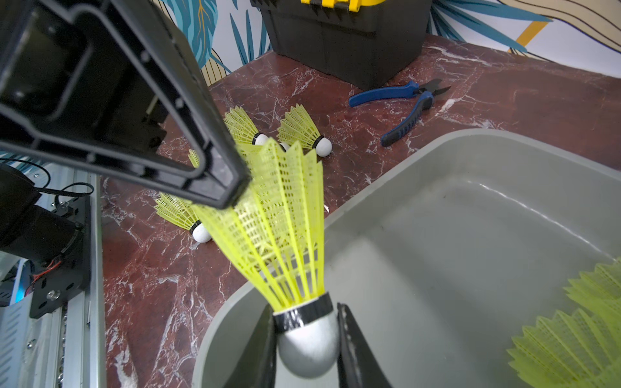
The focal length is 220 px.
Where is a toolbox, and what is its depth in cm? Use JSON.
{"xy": [356, 39], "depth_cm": 33.5}
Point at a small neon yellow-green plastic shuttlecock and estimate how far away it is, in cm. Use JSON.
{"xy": [173, 208], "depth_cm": 28.5}
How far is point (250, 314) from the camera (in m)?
0.199
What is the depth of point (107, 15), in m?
0.064
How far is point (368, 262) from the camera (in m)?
0.232
